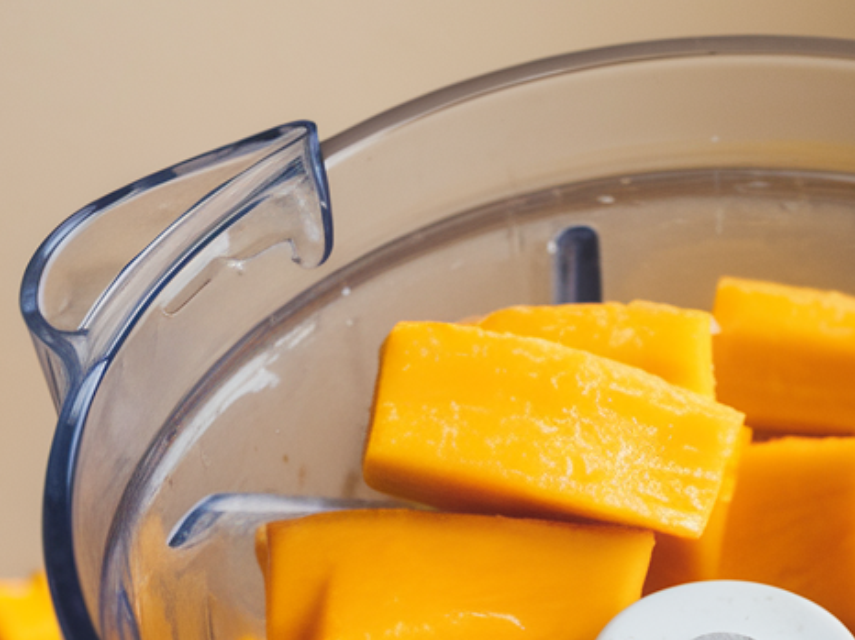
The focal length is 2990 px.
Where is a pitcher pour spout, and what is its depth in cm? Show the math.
Pixel: (171, 244)
Edges: (30, 331), (318, 158)
Size in pixels = sqrt((318 - 30)^2 + (331 - 158)^2) = 336 px
True size: about 4.8 cm
Distance = focal length * true size / size in pixels = 2990 * 4.8 / 336 = 42.7 cm
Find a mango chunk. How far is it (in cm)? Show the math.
Pixel: (450, 602)
Edges: (270, 593), (626, 606)
Size in pixels = sqrt((626 - 270)^2 + (606 - 593)^2) = 356 px
True size: about 4.8 cm
Distance = focal length * true size / size in pixels = 2990 * 4.8 / 356 = 40.3 cm
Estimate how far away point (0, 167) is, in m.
0.618
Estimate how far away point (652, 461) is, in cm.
40.3
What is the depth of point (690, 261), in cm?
48.0
